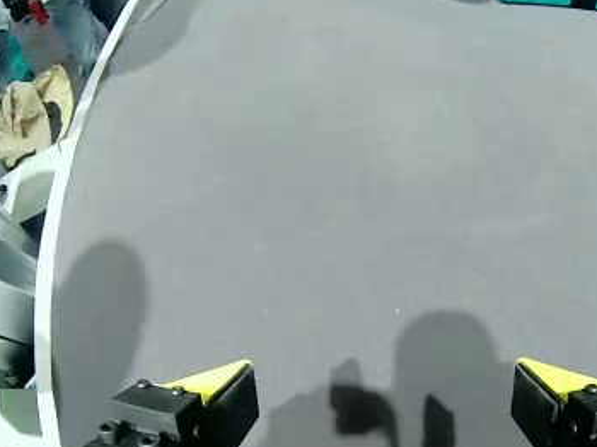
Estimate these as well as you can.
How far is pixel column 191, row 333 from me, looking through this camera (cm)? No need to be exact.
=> 28cm
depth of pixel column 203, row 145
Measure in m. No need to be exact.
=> 0.36m
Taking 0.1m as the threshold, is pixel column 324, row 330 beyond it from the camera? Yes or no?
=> yes
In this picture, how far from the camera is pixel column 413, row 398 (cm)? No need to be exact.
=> 22cm
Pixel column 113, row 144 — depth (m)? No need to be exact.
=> 0.40m
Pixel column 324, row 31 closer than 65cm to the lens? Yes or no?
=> yes
